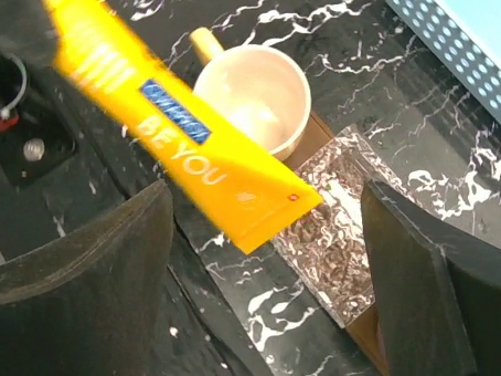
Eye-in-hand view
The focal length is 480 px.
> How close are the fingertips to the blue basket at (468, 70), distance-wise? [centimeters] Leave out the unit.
33.9
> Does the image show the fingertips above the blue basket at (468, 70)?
no
